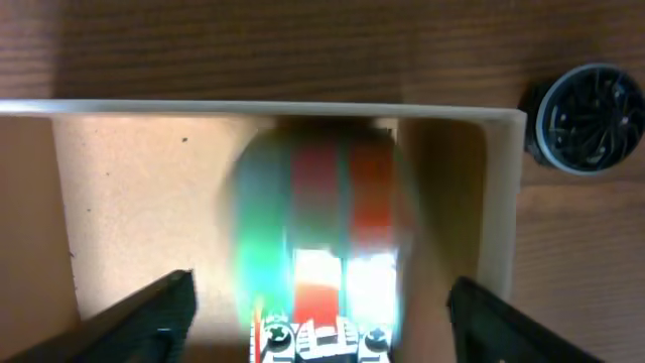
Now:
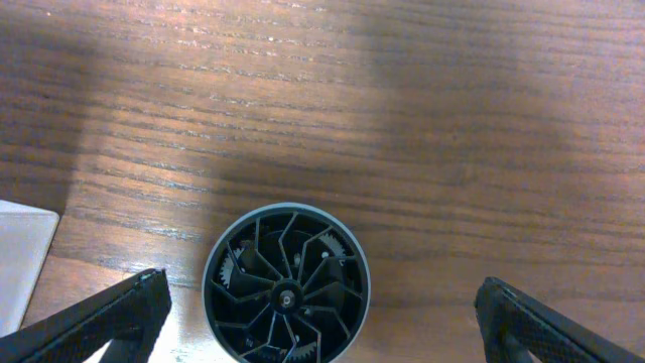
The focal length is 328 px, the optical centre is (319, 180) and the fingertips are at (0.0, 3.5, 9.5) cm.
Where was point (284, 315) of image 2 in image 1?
[612, 131]
